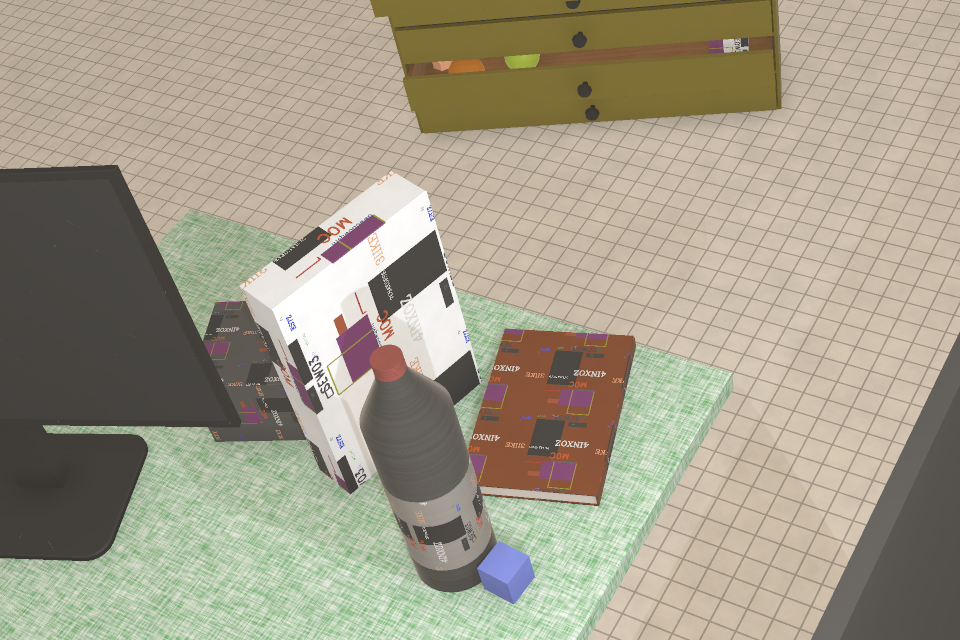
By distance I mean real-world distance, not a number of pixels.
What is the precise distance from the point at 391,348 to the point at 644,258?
1.418m

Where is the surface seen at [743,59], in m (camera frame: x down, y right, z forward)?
(-0.480, 0.485, 2.747)

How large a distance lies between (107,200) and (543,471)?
0.539 meters

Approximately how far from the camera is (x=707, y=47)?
2898 millimetres

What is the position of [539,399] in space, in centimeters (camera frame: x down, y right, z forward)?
(8.7, 6.5, 163.1)

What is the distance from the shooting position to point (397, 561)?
60.73 inches

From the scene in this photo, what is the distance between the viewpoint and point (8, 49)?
355.5 centimetres

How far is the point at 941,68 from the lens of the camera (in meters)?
2.875

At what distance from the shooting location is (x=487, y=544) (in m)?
1.486

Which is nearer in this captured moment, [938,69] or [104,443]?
[104,443]

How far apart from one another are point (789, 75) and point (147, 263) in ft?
6.180

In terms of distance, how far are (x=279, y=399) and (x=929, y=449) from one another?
2.315 ft

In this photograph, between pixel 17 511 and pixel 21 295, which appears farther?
pixel 17 511

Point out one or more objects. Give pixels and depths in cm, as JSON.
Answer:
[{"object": "box", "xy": [359, 310], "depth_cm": 148.8}, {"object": "book", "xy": [551, 415], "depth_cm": 161.3}]

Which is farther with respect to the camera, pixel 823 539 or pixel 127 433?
pixel 823 539

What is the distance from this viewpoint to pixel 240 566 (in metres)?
1.576

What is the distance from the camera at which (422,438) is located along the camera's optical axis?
133.5 centimetres

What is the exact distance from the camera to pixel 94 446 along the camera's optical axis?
172.1 cm
